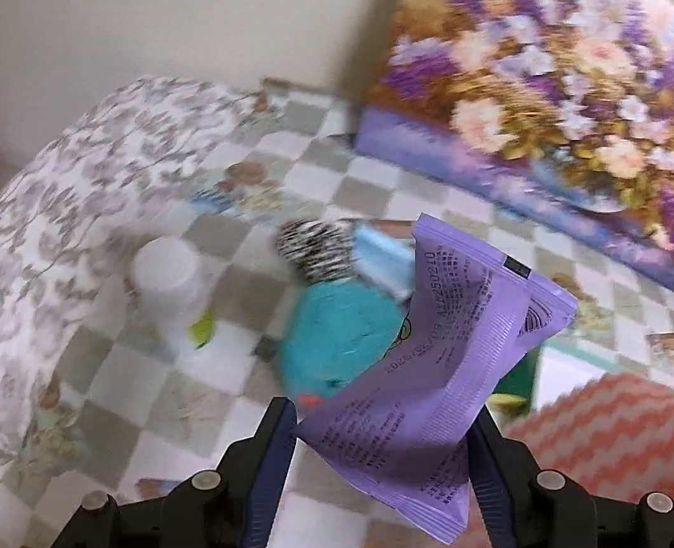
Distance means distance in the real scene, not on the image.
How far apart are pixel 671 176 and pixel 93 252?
76.6cm

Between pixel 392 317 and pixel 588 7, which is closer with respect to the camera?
pixel 392 317

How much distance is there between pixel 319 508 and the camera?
0.871ft

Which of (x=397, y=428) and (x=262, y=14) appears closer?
(x=397, y=428)

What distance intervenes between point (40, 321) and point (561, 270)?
0.630 metres

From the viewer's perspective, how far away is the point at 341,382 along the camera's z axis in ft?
0.809

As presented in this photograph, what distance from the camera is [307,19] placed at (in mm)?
511

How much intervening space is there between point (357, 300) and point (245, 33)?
0.531 metres

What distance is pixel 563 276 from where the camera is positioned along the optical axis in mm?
448

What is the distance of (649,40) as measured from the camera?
31.1cm

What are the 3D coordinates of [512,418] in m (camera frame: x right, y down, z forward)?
(0.167, 0.137, 0.326)

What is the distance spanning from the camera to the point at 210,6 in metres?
0.521

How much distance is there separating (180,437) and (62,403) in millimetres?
128

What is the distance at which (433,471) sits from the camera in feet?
0.303

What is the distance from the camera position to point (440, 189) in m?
0.511

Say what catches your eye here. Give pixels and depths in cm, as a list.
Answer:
- checkered table (122, 411): 28.8 cm
- white bottle (166, 285): 25.2 cm
- purple soft packet (438, 367): 9.6 cm
- teal plush (337, 334): 26.3 cm
- flower painting (553, 95): 40.6 cm

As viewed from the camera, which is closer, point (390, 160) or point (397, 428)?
point (397, 428)

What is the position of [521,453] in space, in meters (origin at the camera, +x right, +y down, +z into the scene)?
(0.043, 0.042, 0.077)
